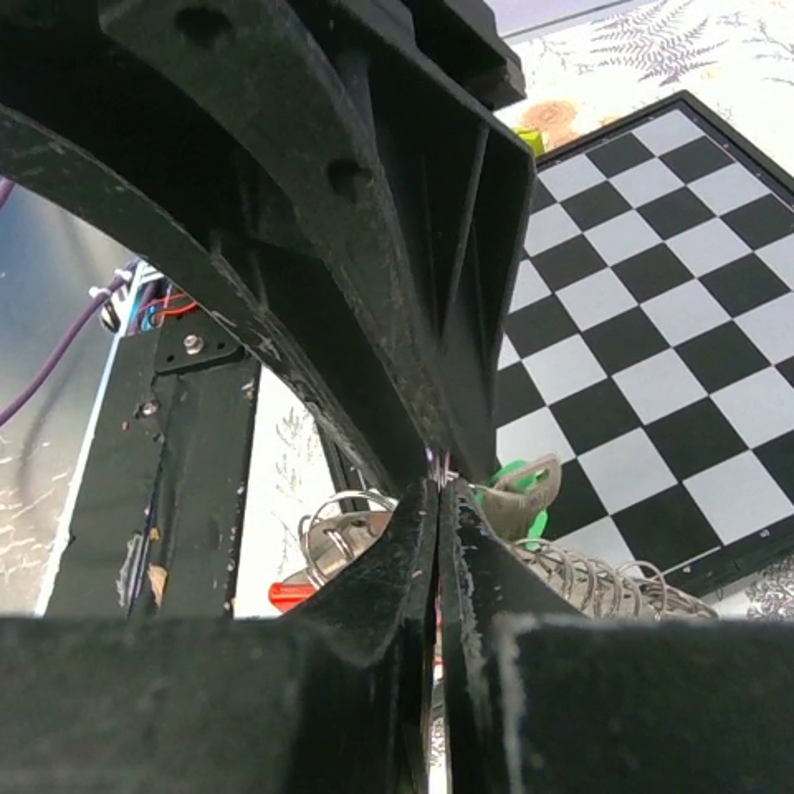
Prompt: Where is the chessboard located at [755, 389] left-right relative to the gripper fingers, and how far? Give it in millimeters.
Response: 154 right

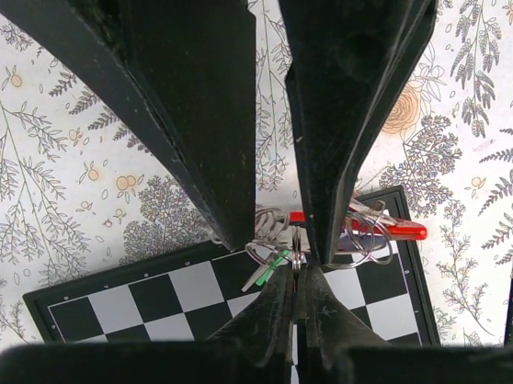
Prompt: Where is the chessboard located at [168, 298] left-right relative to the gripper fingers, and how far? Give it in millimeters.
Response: 110 left

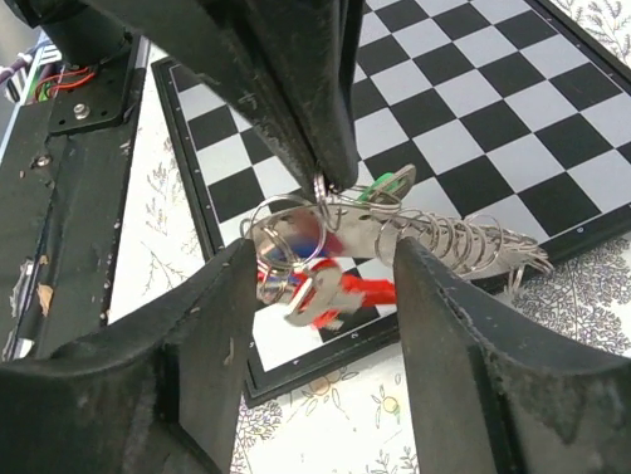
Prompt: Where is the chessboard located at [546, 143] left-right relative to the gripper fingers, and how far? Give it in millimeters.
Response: 143 right

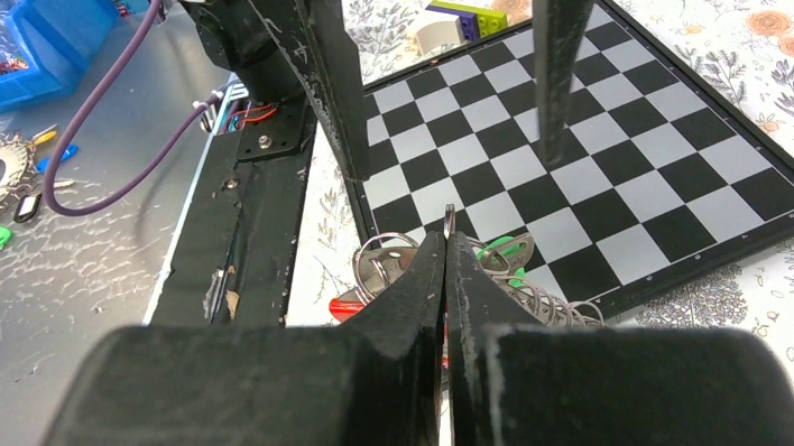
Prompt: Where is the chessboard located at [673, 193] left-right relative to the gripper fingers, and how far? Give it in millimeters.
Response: 164 right

